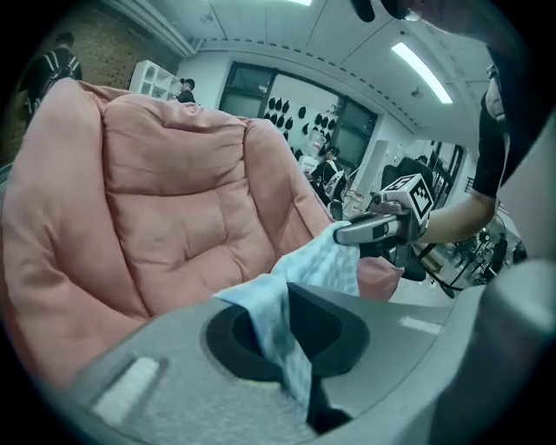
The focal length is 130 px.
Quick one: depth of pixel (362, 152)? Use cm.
Around 279.8 cm.
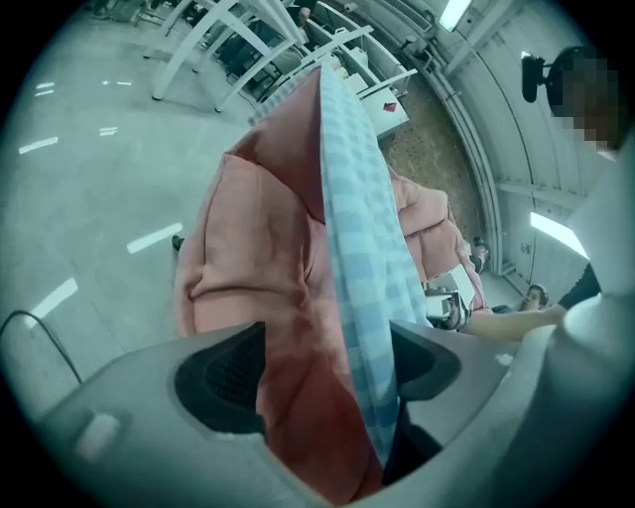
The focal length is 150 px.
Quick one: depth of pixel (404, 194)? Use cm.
Around 40.6 cm.
